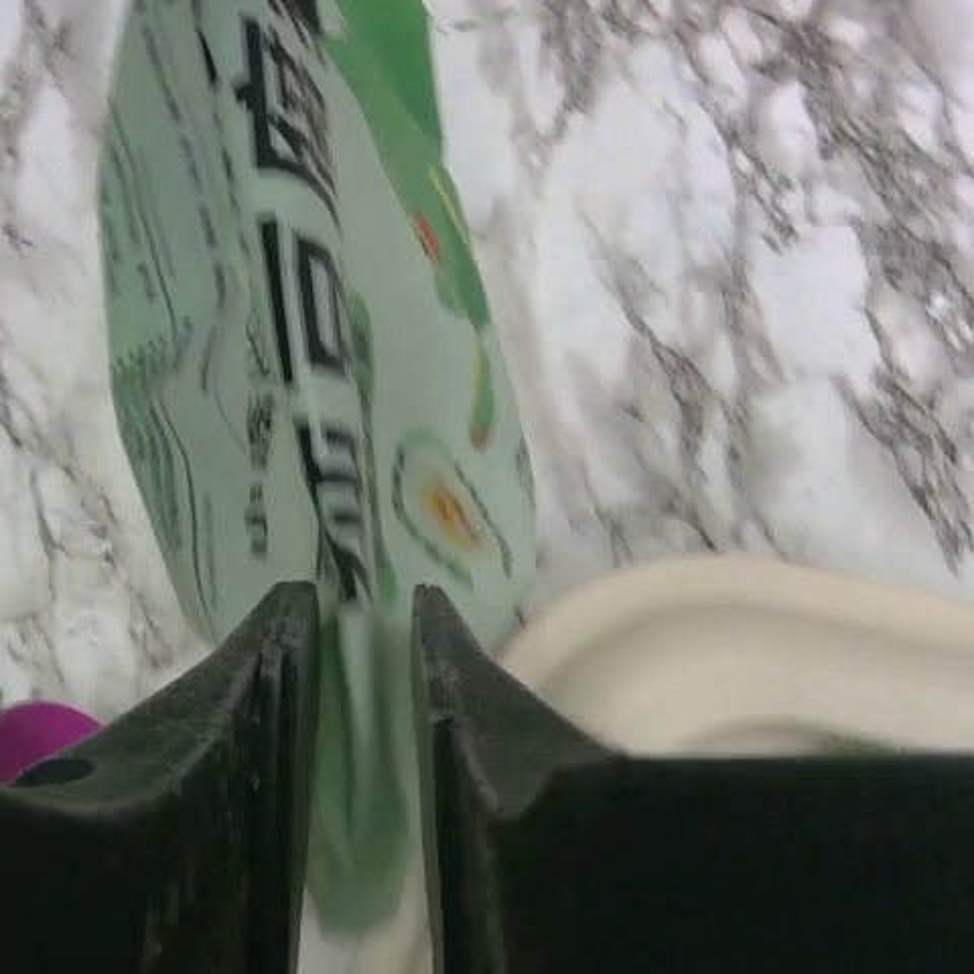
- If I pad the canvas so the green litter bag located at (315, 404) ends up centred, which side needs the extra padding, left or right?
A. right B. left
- B
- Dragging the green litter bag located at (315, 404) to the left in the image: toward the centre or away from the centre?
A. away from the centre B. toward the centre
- A
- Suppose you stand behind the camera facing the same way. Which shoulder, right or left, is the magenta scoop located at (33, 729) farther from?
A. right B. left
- A
